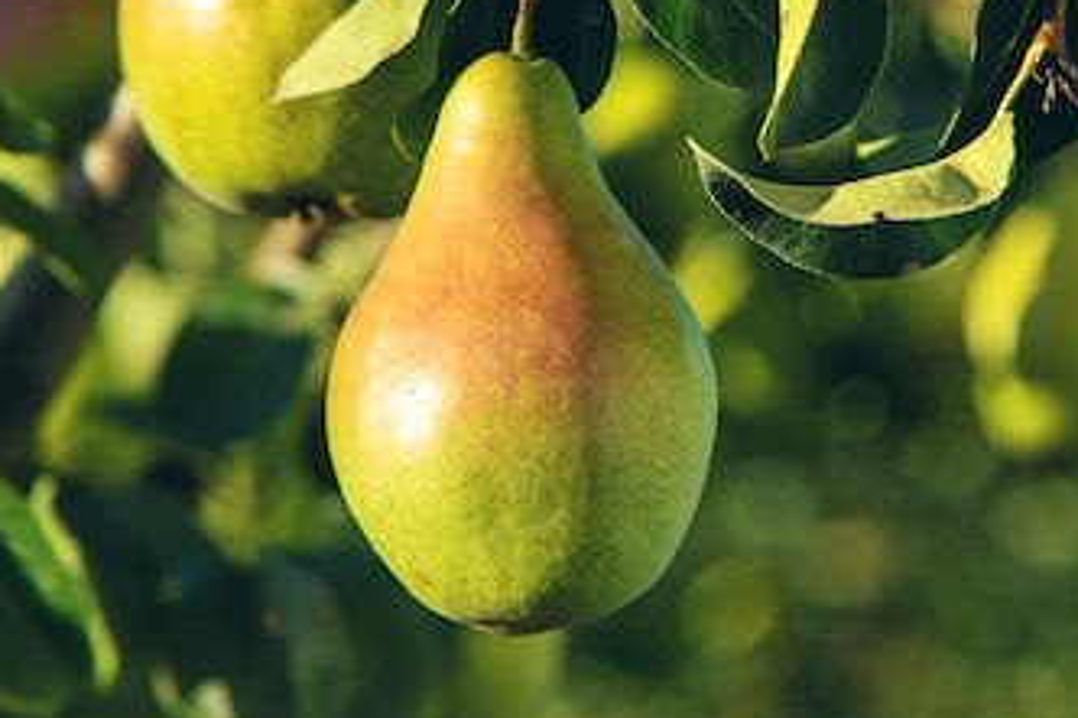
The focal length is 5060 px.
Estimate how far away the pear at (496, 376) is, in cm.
79.5
